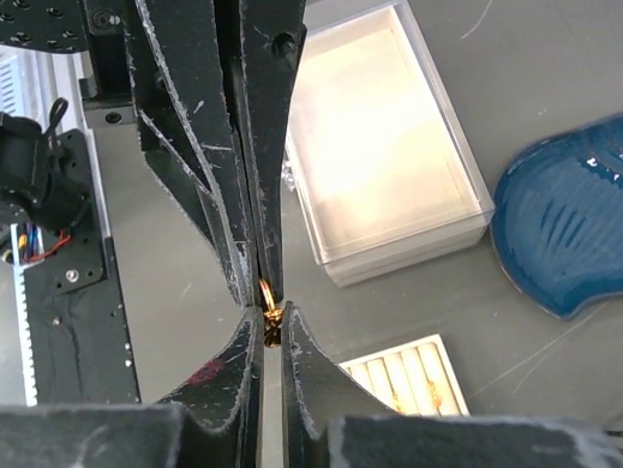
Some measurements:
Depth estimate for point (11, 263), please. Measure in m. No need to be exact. 0.53 metres, roughly.
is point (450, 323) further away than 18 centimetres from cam yep
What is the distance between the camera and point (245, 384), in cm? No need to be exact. About 9 centimetres.
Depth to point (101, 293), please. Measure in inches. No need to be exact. Around 20 inches.
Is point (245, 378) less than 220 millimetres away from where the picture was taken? yep
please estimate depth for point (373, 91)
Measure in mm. Estimated at 440 millimetres.
